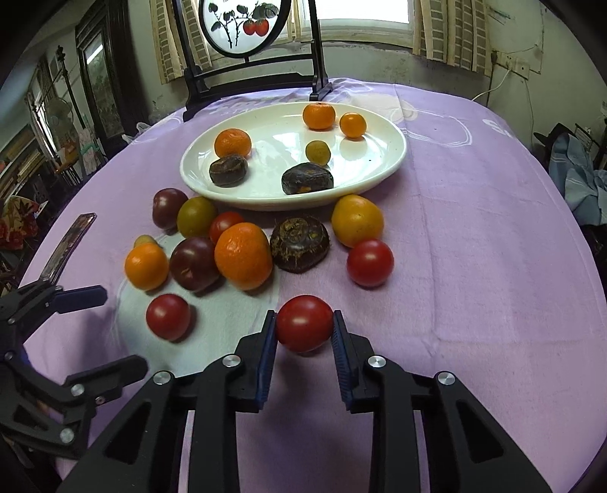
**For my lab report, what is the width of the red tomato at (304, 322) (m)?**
My estimate is 0.028 m.

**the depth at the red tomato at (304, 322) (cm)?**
Around 10.8 cm.

